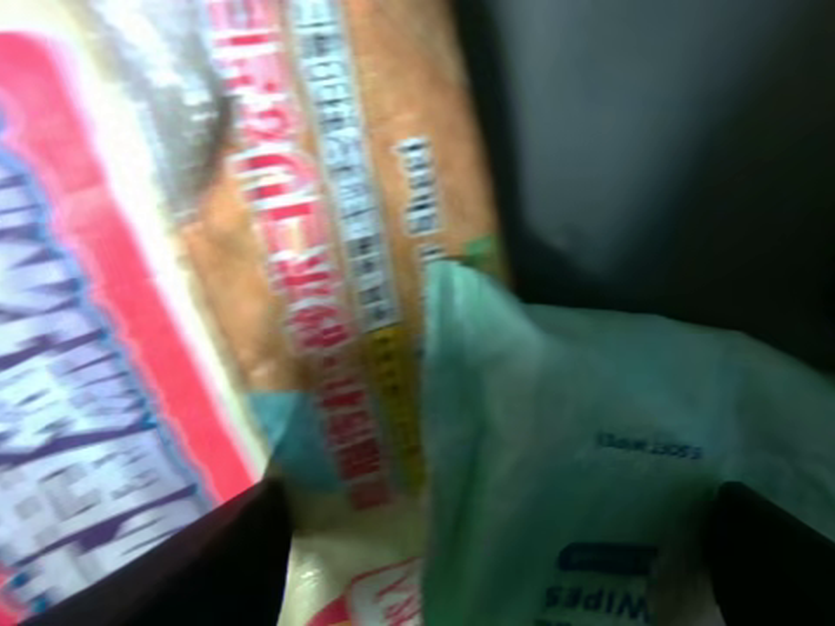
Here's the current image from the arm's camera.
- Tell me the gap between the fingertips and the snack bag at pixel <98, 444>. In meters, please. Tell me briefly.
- I estimate 0.059 meters.
